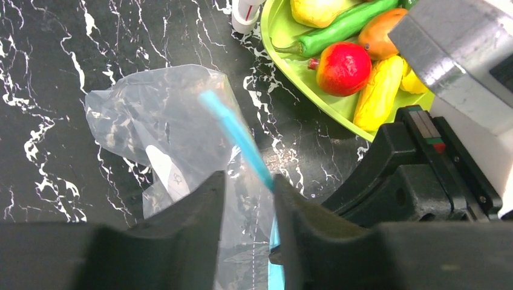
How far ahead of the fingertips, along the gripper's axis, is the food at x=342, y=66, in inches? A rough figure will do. Estimated 9 in.
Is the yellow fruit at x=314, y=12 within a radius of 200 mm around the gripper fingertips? no
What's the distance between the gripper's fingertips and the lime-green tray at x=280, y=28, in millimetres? The fingertips are 304 mm from the lime-green tray at x=280, y=28.
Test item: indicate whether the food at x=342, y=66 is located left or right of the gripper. From what I can see, right.
